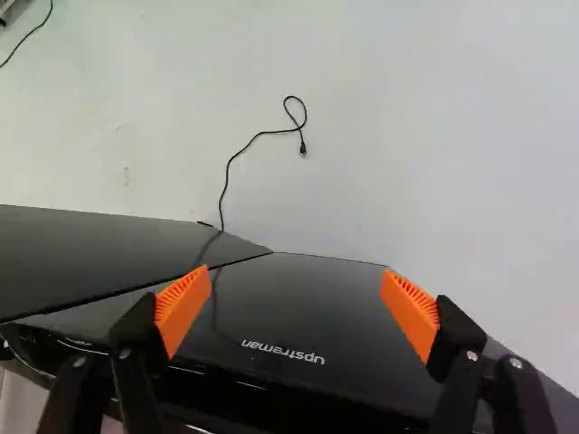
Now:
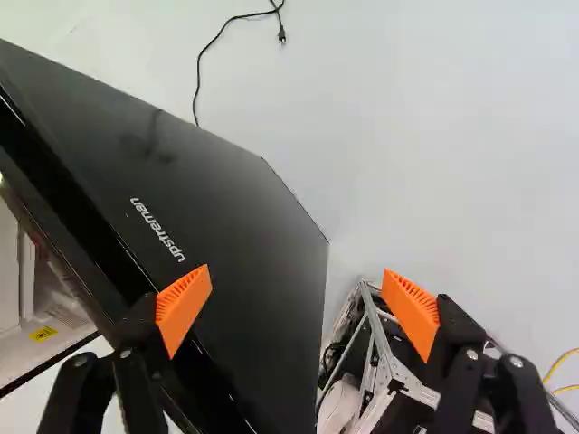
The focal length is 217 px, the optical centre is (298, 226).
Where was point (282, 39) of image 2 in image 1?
[303, 152]
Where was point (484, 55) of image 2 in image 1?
[492, 169]
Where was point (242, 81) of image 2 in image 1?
[265, 185]
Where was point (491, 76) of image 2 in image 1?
[501, 188]
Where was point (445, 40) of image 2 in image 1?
[453, 156]
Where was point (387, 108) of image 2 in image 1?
[402, 214]
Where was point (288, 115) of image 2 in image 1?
[307, 216]
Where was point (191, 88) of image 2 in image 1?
[218, 189]
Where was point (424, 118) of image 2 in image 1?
[439, 225]
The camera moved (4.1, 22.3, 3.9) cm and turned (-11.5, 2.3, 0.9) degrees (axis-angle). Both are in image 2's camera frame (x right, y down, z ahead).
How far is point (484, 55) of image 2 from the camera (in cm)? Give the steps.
In image 1: (492, 169)
Lens distortion: too large to triangulate
Depth ≈ 74.9 cm
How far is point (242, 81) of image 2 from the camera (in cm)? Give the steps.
In image 1: (265, 185)
Lens distortion: small
Without the rotation = (265, 185) rotated by (11.5, -2.3, -0.9) degrees = (253, 138)
Parallax in y = 138 - 81 = 57 px
Pixels from centre = 138 - 226 = -88 px
Depth = (focal length · move down - pixels from centre · move ahead) / parallax = (217 · 22.3 - (-88) · 3.9) / 57 = (4839.1 - (-343.2)) / 57 = 5182.3 / 57 = 90.9 cm
